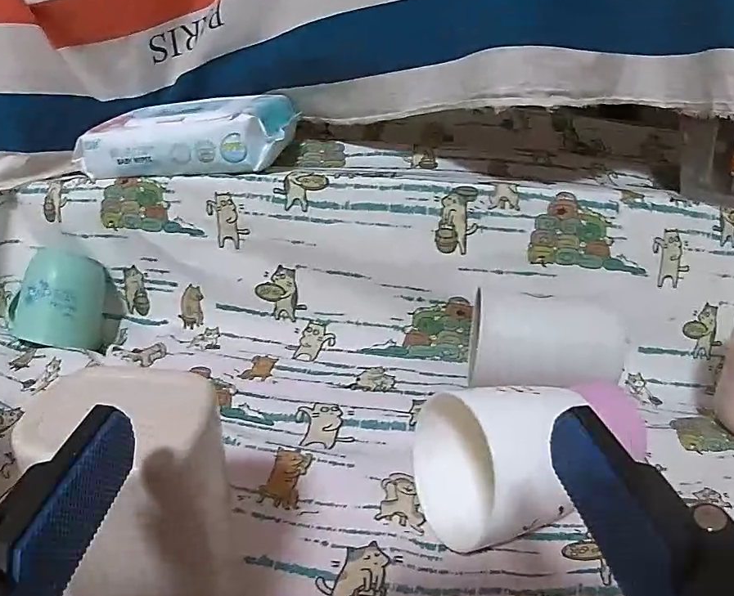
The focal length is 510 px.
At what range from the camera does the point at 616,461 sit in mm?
86

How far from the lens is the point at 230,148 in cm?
41.0

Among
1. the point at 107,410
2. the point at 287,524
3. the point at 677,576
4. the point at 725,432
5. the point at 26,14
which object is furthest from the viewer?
the point at 26,14

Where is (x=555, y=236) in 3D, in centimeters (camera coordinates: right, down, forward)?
(15.8, -5.0, 39.9)

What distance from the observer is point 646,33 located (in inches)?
13.73

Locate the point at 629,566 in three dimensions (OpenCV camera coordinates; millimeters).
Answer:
(46, 48, 70)

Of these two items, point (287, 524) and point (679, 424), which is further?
point (679, 424)

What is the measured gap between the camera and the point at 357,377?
400 mm

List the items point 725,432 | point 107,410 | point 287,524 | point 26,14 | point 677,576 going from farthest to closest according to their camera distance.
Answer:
point 26,14 → point 725,432 → point 287,524 → point 107,410 → point 677,576

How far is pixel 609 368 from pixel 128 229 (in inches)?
17.08

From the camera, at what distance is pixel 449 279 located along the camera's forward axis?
42.2 cm

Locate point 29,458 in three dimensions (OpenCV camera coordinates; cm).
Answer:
(-10.0, 5.0, 12.1)

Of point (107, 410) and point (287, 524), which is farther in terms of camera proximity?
point (287, 524)

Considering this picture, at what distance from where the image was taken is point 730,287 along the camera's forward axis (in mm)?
382

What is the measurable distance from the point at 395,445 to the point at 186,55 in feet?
1.493

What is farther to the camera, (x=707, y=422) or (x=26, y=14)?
(x=26, y=14)

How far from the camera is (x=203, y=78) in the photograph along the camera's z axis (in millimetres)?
493

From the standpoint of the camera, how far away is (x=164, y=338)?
1.460 ft

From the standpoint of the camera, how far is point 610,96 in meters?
0.367

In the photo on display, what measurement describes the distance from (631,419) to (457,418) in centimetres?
9.3

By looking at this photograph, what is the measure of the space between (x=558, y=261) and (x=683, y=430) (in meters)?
0.177

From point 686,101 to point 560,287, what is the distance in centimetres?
20.4

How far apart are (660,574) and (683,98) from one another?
42.7 centimetres
